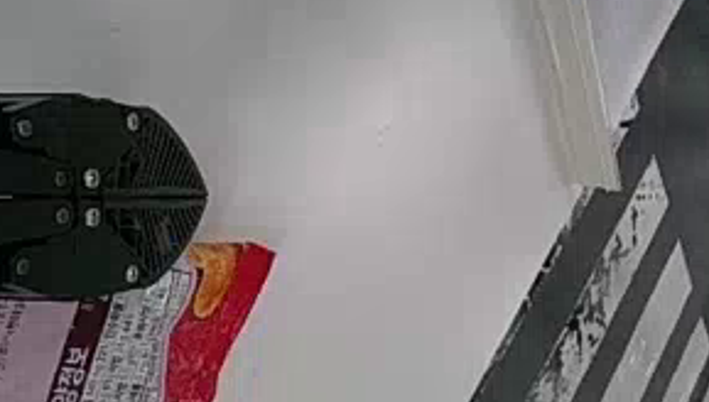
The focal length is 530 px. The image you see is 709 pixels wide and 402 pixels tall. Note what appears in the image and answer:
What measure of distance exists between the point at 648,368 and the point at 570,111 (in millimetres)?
3173

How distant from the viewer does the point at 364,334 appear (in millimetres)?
338

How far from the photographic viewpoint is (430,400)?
398mm

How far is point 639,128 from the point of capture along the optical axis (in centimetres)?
227.8

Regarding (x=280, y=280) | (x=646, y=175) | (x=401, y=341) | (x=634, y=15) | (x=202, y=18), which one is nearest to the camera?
(x=202, y=18)

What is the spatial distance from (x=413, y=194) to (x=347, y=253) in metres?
0.06

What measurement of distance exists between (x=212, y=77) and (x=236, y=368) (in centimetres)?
15.0

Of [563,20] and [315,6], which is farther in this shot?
[563,20]

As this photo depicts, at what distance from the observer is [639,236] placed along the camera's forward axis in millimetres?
2516

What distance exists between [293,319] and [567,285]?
206.9 cm

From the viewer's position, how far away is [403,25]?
0.31 m

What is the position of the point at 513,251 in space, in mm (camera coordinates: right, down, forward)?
(129, 41, 430)

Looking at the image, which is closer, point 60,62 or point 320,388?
point 60,62

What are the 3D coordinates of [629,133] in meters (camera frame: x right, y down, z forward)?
(1.166, -0.287, 2.228)

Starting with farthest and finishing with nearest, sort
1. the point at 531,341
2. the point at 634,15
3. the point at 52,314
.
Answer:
the point at 531,341
the point at 634,15
the point at 52,314

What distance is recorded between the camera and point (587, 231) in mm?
2166

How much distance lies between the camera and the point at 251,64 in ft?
0.83

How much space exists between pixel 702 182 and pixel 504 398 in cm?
191.7

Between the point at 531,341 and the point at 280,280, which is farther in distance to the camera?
the point at 531,341

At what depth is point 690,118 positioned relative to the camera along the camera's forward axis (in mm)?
2649

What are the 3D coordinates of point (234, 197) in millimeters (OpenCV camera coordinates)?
(-58, -2, 261)

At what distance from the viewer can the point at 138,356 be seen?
22.3 centimetres

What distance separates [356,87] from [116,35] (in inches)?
4.99
